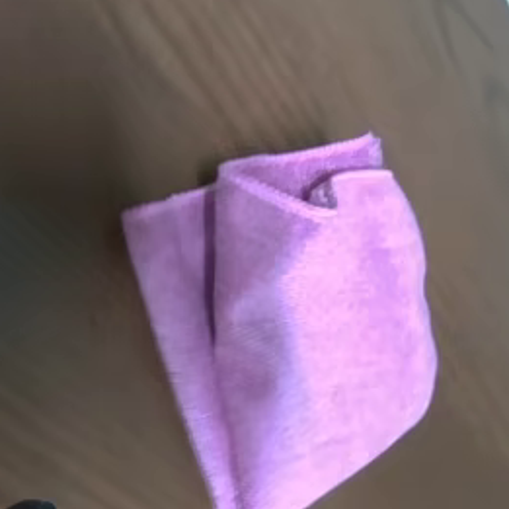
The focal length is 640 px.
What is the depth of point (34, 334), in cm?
20.8
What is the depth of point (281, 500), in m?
0.26
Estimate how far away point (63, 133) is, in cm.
21.9
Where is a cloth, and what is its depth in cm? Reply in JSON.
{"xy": [279, 254], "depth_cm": 23.8}
